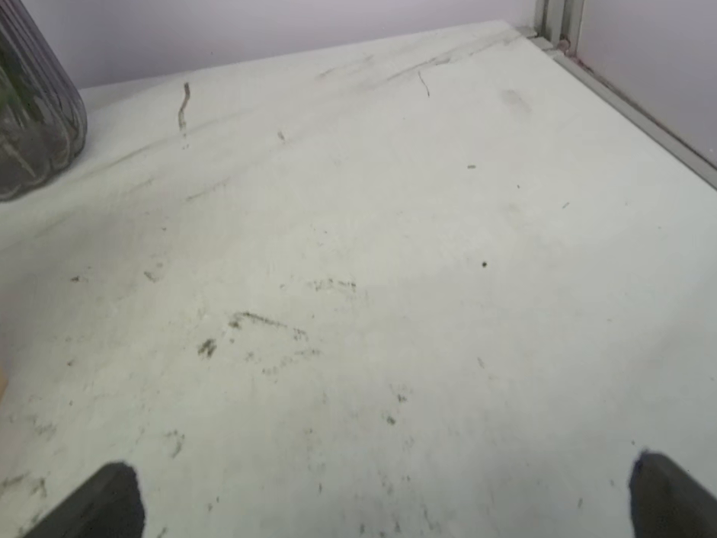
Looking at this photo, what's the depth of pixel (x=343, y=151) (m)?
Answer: around 0.309 m
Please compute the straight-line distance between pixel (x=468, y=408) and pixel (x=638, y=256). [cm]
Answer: around 10.9 cm
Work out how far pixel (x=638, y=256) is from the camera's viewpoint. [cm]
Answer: around 23.0 cm
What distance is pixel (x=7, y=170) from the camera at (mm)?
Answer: around 289 mm
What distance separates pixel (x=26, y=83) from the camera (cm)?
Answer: around 28.0 cm
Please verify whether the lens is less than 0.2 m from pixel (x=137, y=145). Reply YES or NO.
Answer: NO
